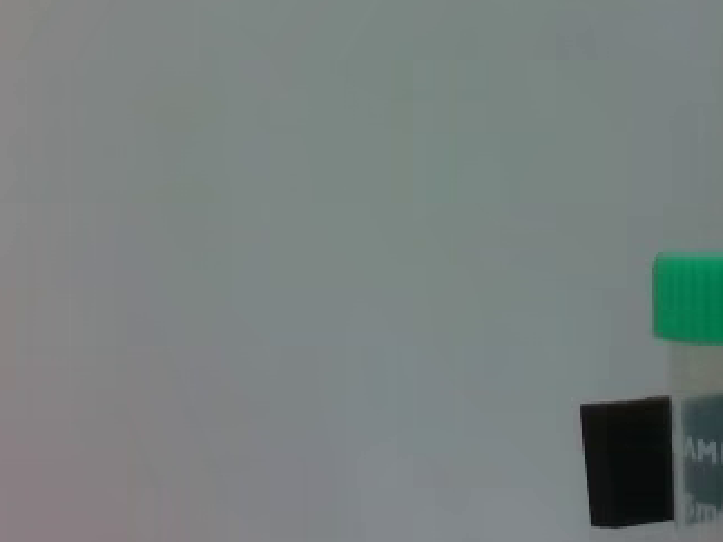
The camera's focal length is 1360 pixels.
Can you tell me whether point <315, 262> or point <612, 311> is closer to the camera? point <315, 262>
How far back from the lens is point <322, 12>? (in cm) 59.8 centimetres
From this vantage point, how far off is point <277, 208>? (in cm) 58.5 centimetres
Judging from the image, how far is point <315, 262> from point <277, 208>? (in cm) 3.4 centimetres
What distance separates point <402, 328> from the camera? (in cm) 65.6 centimetres
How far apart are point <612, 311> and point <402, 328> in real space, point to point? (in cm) 20.0 centimetres
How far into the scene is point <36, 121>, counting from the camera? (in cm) 48.8 centimetres
